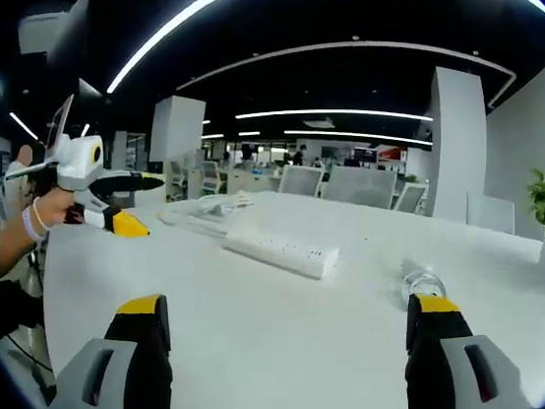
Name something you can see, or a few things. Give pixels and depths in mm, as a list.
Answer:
- long white desk (299, 317): 205 mm

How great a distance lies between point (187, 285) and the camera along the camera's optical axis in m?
0.247

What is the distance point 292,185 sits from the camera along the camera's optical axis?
1.945m

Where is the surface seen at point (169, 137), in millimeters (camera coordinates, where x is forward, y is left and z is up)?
(4086, 2328, 1494)

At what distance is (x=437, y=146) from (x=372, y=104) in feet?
6.693

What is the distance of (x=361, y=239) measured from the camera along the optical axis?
0.478 meters

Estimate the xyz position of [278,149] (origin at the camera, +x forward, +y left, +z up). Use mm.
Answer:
(4738, -139, 1290)

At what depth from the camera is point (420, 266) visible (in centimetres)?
25.0

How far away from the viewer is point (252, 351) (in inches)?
5.96

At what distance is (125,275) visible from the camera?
233 mm

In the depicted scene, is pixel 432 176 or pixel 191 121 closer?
pixel 432 176

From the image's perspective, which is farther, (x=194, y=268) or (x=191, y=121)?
(x=191, y=121)

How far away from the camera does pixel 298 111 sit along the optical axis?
14.076ft

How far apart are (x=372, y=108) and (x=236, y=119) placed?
129.42 inches

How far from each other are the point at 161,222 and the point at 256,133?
4.713 metres

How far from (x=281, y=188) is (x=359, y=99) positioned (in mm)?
3066

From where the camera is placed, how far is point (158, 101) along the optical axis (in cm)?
423.7

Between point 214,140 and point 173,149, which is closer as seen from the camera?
point 173,149
